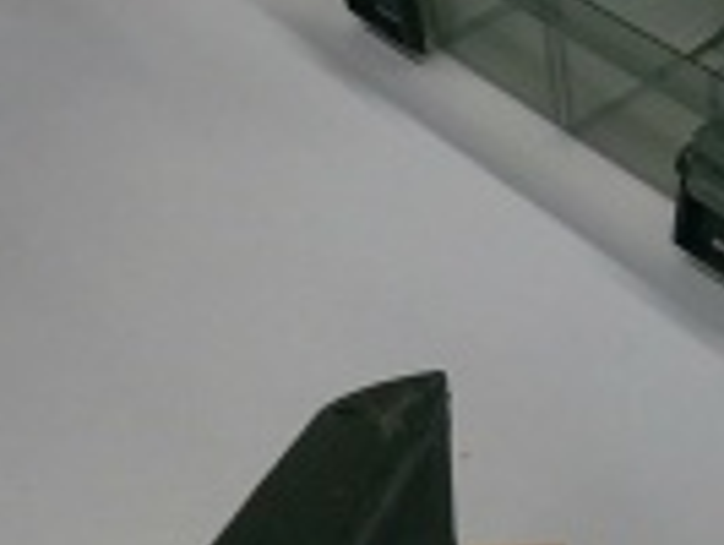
Depth reading at the spot at pixel (144, 79)?
a) 0.313 meters
b) 0.168 meters
a
Depth reading at the spot at pixel (209, 444)?
a) 0.072 meters
b) 0.128 meters
c) 0.228 meters
c
Depth reading at the spot at pixel (465, 100)?
a) 0.086 meters
b) 0.191 meters
c) 0.285 meters
d) 0.128 meters
c
Depth reading at the spot at pixel (519, 476)?
a) 0.389 meters
b) 1.373 meters
c) 0.731 meters
d) 0.207 meters
d
Depth reading at the spot at pixel (220, 68)?
a) 0.311 meters
b) 3.295 meters
c) 0.684 meters
d) 1.501 meters
a
Depth reading at the spot at pixel (225, 57)?
a) 0.568 meters
b) 0.096 meters
c) 0.315 meters
d) 0.174 meters
c
Depth reading at the spot at pixel (13, 422)?
a) 0.141 meters
b) 0.416 meters
c) 0.082 meters
d) 0.242 meters
d
Find the distance between the spot at pixel (144, 79) and the spot at pixel (13, 422).
a) 0.104 meters
b) 0.288 meters
c) 0.173 meters
a
